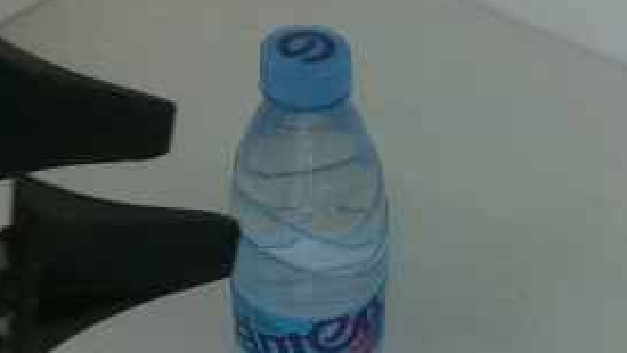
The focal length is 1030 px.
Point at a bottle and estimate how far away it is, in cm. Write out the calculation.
Pixel: (311, 219)
Endpoints: (229, 212), (388, 212)
Span in pixels = 388 - 229 = 159 px
Real span ≈ 6.1 cm
Distance = focal length · real span / span in pixels = 1030 · 6.1 / 159 = 39.5 cm
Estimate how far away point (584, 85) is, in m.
0.64
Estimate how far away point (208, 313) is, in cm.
49.3
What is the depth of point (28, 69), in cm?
34.9
